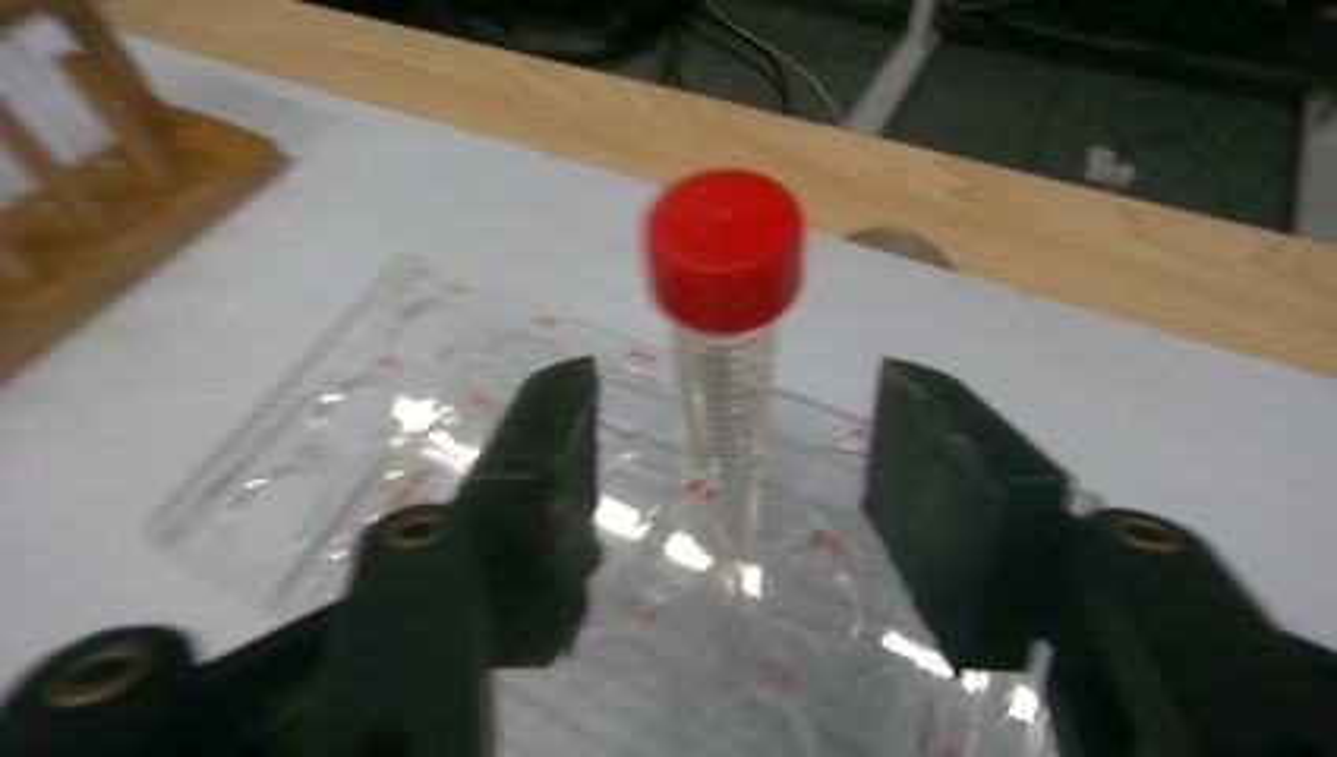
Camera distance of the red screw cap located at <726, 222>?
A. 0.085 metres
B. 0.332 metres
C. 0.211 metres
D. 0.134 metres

A.

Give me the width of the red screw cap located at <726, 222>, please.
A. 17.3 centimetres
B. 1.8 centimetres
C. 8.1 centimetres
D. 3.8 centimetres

B.

